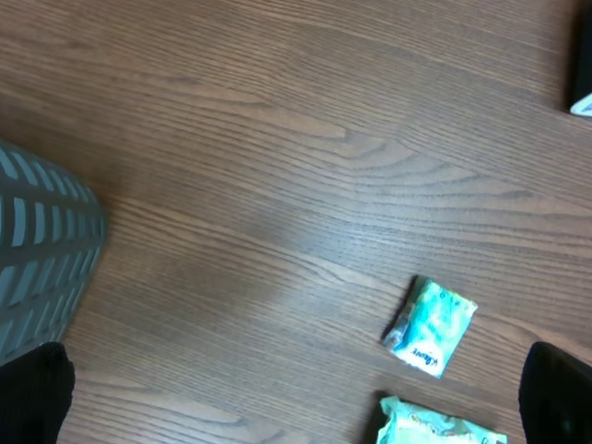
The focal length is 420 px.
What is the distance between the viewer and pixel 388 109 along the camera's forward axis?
394mm

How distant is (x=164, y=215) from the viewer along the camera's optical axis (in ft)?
1.238

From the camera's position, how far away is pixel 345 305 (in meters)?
0.388

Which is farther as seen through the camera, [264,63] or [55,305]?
[264,63]

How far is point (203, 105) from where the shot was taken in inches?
15.02

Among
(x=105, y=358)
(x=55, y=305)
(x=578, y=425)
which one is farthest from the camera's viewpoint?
(x=105, y=358)

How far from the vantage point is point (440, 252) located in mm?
395

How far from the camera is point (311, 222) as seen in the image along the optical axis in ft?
1.269

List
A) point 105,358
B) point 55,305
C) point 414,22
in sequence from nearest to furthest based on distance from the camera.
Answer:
point 55,305 → point 105,358 → point 414,22

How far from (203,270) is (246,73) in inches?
7.36

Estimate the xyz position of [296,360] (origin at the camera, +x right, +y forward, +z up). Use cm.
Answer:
(0.0, 38.4, -12.8)

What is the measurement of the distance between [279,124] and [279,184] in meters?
0.056

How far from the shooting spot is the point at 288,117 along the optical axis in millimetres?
387

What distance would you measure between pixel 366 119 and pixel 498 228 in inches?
6.33

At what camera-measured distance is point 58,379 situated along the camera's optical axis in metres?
0.085

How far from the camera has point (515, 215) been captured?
40.1 cm

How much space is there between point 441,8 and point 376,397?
372 mm

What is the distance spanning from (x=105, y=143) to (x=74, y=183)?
81mm

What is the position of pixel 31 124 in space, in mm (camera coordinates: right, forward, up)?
(-246, 370, 90)

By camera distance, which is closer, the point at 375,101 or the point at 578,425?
the point at 578,425

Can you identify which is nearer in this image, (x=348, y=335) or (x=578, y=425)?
(x=578, y=425)

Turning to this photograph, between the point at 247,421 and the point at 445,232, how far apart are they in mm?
254

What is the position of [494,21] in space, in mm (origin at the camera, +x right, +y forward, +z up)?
(189, 403, 192)
